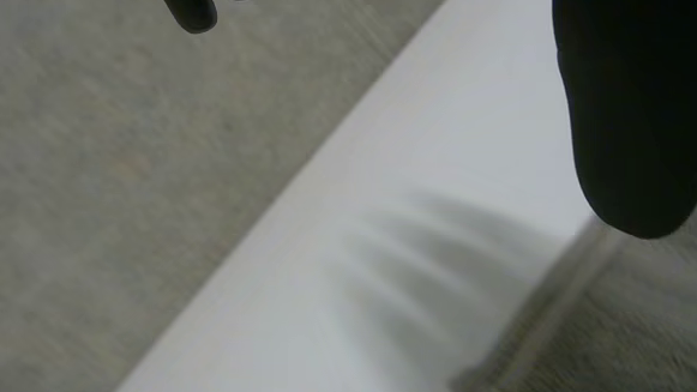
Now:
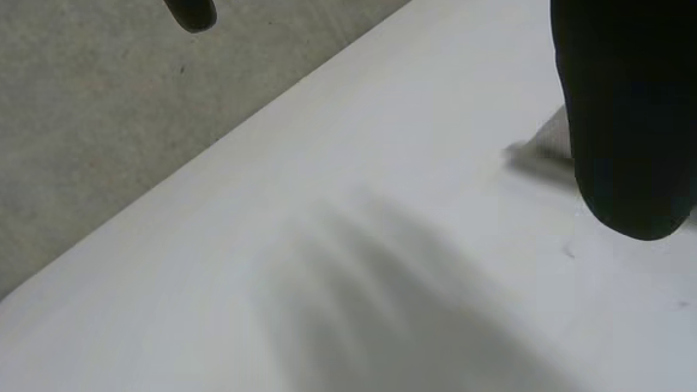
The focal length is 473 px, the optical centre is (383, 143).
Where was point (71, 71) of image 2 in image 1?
[112, 156]
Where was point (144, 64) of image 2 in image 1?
[186, 129]
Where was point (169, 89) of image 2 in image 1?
[218, 150]
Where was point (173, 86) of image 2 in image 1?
[221, 147]
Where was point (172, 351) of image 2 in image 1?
out of view
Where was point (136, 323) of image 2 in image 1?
out of view
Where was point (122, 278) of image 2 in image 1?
[219, 385]
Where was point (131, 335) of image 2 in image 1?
out of view
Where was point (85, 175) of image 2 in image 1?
[150, 265]
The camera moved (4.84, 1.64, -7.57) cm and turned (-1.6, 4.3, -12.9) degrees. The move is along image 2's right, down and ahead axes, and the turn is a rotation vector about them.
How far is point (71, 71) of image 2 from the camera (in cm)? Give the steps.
In image 1: (112, 156)
Lens distortion: small
Corrected for the turn = (112, 156) rotated by (1.6, -4.3, 12.9) degrees = (68, 75)
Shift in y = 75 - 71 = 4 px, too small to triangulate
Estimated depth ~ 53.9 cm
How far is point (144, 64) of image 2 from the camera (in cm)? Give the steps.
In image 1: (186, 129)
Lens distortion: small
Corrected for the turn = (186, 129) rotated by (1.6, -4.3, 12.9) degrees = (153, 66)
Shift in x = 153 - 144 = 9 px, too small to triangulate
Estimated depth ~ 57.4 cm
